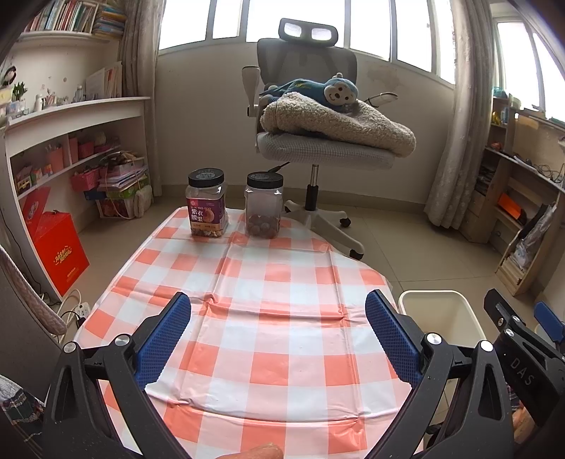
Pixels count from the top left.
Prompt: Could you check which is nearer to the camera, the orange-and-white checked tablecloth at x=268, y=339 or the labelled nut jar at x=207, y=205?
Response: the orange-and-white checked tablecloth

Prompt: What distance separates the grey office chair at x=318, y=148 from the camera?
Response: 0.581 m

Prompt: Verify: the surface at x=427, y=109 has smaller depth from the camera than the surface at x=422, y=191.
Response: yes

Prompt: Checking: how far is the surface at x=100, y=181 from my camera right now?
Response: 0.976 m

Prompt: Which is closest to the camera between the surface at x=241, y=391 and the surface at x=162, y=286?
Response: the surface at x=241, y=391

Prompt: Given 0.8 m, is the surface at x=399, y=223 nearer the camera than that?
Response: no

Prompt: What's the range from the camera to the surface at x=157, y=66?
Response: 0.968 m

